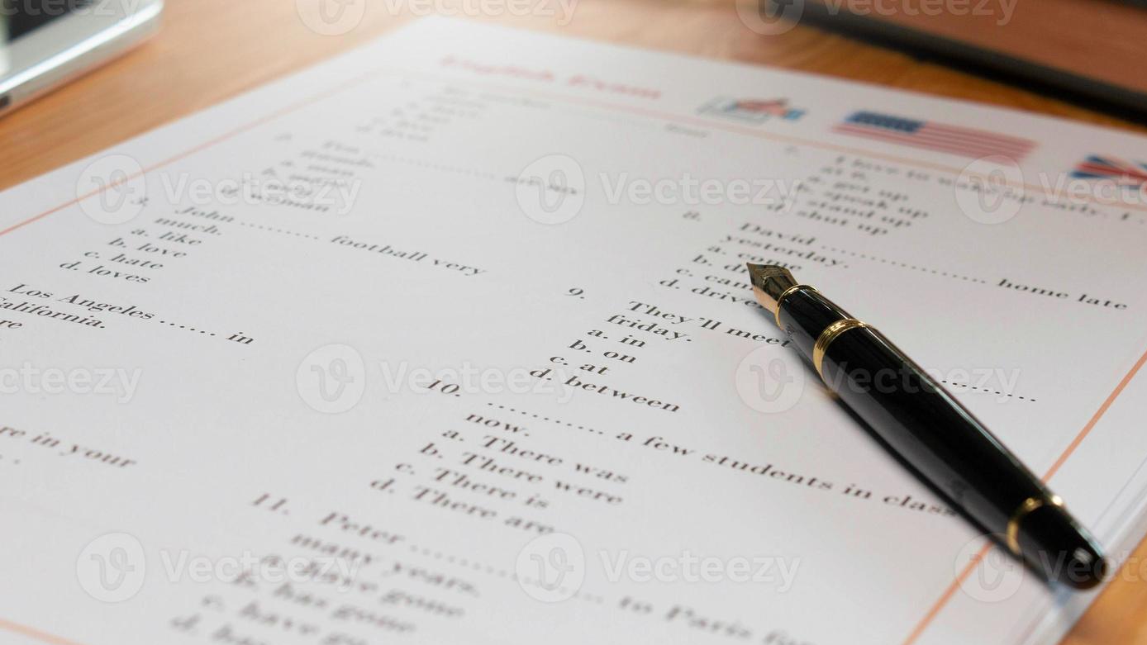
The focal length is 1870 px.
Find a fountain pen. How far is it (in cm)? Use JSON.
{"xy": [932, 433], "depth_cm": 44.7}
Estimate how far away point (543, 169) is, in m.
0.632
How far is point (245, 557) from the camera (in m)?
0.425
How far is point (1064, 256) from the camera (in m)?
0.566
